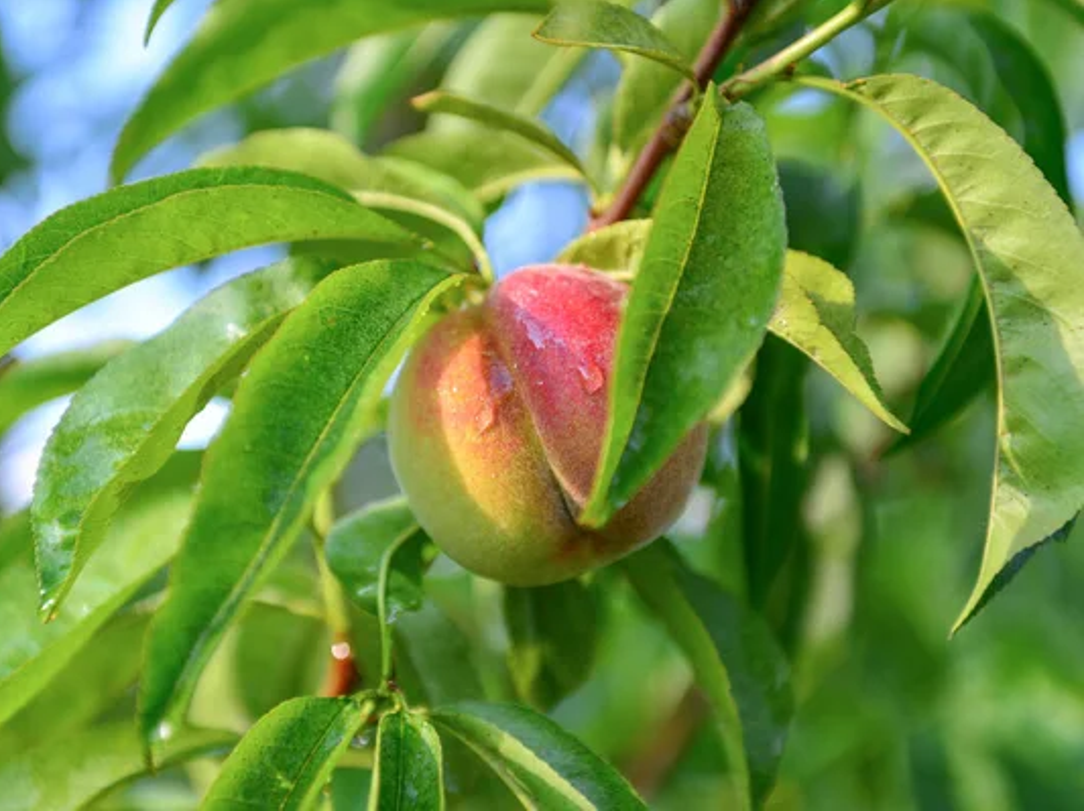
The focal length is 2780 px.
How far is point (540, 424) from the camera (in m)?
0.499
